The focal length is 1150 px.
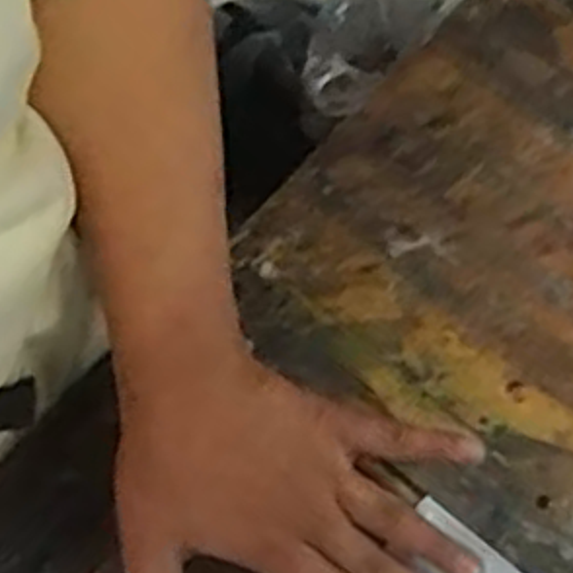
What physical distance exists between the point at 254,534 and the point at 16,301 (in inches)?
6.89

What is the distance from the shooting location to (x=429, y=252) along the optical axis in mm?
635

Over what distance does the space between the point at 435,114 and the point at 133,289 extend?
256 mm

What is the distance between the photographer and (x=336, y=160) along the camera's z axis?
65.6 centimetres

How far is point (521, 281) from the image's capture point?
2.049 ft

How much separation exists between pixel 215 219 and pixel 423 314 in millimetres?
178

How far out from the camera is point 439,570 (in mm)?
558

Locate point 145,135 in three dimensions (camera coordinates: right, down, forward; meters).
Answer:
(-0.055, -0.060, 0.456)

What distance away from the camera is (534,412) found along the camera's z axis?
0.60 meters

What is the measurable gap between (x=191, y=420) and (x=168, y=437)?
1.3cm

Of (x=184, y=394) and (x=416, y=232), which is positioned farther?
(x=416, y=232)

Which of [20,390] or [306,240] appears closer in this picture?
[20,390]

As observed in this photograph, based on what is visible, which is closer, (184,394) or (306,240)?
(184,394)

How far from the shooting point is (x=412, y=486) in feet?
1.96

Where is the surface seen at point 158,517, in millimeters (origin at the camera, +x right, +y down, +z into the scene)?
(-55, 100, 517)

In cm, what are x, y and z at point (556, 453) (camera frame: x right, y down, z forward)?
(14.0, 8.6, 59.4)

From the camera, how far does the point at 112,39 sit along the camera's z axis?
0.44m

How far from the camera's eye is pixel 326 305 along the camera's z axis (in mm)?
629

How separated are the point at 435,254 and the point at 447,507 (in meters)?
0.14

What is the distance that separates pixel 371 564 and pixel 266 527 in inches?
2.41

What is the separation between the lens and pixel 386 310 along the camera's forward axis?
62.6 cm
